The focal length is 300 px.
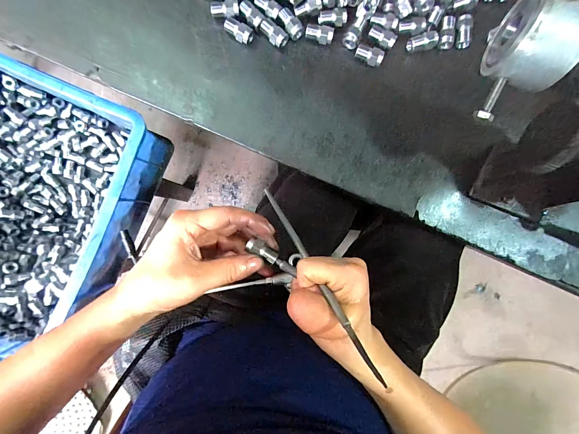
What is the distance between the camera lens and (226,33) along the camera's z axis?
31.5 cm

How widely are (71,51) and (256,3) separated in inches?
8.00

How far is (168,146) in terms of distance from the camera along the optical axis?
0.522m

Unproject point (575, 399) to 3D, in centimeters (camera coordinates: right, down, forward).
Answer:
(91.9, 58.6, 94.7)

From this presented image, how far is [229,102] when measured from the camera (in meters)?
0.321

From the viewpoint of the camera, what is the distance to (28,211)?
489mm

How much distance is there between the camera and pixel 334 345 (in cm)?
23.1

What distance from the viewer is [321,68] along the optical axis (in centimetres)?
31.8

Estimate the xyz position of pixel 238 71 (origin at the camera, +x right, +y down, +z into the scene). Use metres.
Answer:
(-0.055, -0.158, 0.320)

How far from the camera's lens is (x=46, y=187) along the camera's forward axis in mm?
500

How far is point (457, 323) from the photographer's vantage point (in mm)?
936

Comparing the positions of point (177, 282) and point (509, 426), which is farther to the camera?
point (509, 426)

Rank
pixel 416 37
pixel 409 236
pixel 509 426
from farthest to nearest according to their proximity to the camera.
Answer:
pixel 509 426 > pixel 409 236 > pixel 416 37

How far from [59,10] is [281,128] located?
26.7 cm

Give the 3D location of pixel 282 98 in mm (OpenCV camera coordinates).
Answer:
(-7, -128, 318)

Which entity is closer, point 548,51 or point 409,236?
point 548,51

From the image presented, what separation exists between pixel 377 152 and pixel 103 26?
0.320m

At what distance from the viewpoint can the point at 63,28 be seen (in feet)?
1.031

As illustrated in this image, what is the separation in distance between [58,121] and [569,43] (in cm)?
62.9

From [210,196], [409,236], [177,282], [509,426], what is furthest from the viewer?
[509,426]

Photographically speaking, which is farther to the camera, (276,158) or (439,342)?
(439,342)

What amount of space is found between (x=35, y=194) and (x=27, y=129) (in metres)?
0.106

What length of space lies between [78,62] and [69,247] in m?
0.291
